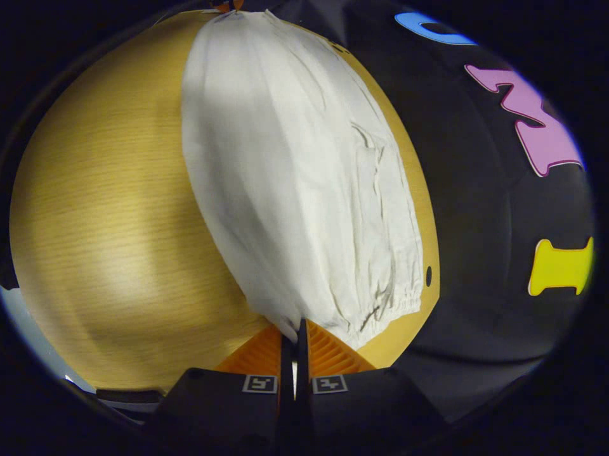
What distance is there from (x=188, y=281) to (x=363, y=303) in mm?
187

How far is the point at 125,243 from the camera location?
0.09 metres

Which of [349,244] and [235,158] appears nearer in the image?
[235,158]

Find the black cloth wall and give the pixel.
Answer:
(486, 208)

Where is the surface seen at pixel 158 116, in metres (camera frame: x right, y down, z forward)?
(-0.107, -0.097, 0.100)

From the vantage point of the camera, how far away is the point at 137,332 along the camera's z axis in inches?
2.99

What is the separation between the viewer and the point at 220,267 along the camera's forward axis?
12.5 cm

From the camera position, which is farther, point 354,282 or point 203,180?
point 354,282

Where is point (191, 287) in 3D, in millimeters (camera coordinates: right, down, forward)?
(-71, 42, 109)

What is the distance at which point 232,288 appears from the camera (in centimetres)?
12.8

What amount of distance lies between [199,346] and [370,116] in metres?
0.45

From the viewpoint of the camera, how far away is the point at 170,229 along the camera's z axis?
0.11 metres

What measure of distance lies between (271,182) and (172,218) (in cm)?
7.7

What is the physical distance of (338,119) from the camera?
23.1 cm

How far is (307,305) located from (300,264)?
0.131 feet

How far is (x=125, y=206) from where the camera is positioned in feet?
0.28

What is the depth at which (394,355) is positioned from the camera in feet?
1.00

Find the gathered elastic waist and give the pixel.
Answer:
(392, 301)
